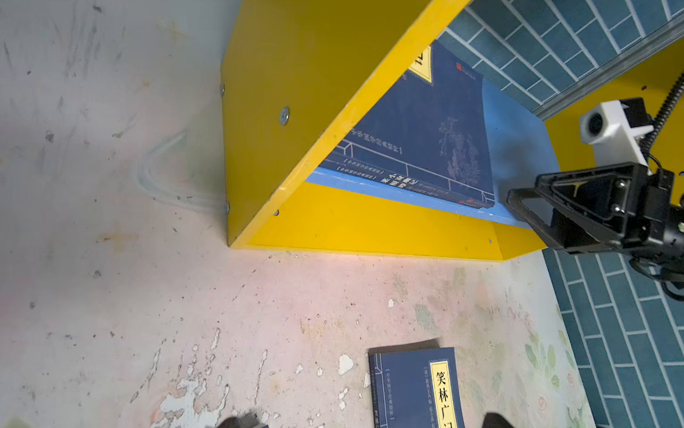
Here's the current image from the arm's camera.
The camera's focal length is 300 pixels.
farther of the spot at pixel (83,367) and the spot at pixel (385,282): the spot at pixel (385,282)
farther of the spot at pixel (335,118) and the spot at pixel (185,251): the spot at pixel (185,251)
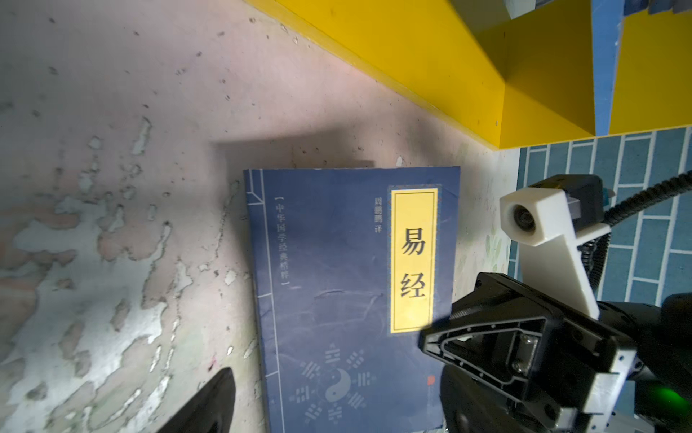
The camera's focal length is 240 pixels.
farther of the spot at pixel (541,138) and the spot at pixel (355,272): the spot at pixel (541,138)
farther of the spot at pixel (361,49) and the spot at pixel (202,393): the spot at pixel (361,49)
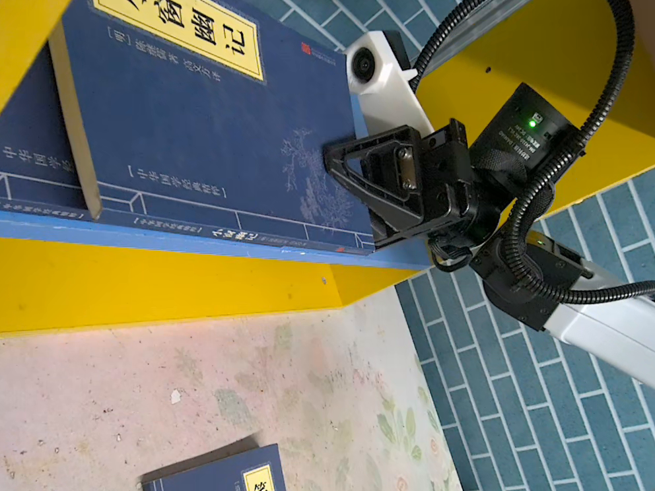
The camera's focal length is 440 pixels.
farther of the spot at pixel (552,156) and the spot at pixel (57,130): the spot at pixel (552,156)
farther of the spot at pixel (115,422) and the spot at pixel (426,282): the spot at pixel (426,282)
